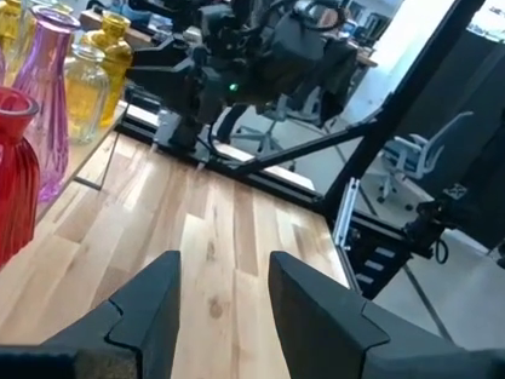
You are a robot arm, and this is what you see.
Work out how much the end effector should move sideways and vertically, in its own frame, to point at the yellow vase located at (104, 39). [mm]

Left: 113 millimeters; up: 76 millimeters.

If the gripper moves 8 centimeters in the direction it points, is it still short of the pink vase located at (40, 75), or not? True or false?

True.

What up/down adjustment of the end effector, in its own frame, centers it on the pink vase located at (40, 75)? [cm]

Up: 4.4 centimeters.

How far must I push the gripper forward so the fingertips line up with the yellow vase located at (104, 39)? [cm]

38.0 centimeters.

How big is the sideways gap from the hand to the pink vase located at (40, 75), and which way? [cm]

Left: 12.4 centimeters.

